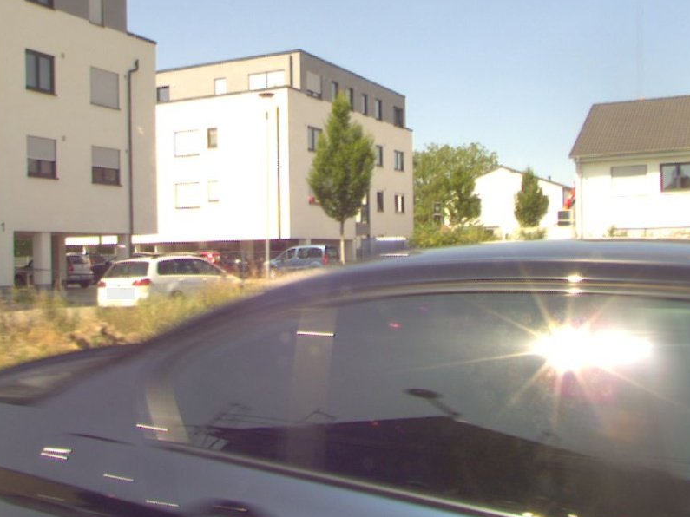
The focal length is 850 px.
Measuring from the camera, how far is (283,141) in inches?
1779

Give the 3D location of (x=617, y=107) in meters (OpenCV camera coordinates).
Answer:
(14.50, -7.80, 47.75)

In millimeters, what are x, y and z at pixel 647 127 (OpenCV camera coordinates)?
(14878, -6300, 44185)

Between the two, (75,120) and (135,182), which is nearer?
(75,120)

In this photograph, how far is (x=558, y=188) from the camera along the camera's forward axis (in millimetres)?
67927

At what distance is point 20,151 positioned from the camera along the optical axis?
2747 centimetres

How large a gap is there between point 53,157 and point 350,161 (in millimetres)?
10374

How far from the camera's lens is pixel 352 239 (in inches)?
2074

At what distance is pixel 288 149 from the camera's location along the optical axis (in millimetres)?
45162

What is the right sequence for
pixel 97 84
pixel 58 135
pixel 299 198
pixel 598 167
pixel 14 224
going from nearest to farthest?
1. pixel 14 224
2. pixel 58 135
3. pixel 97 84
4. pixel 598 167
5. pixel 299 198

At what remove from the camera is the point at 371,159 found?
95.4 ft

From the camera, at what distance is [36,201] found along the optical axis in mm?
28175

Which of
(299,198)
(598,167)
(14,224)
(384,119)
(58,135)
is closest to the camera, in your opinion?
(14,224)

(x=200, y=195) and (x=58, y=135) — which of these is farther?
(x=200, y=195)

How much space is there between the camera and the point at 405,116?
61.6m

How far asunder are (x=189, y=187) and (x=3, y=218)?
69.8 feet

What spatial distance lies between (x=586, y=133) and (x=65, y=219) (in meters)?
27.7

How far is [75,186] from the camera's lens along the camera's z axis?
2994cm

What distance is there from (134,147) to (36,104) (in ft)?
18.0

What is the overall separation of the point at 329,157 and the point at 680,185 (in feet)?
65.3

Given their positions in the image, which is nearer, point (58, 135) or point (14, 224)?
point (14, 224)

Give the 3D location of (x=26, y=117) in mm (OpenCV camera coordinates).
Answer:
(-10760, -4569, 27717)

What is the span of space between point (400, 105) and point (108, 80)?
3185 cm
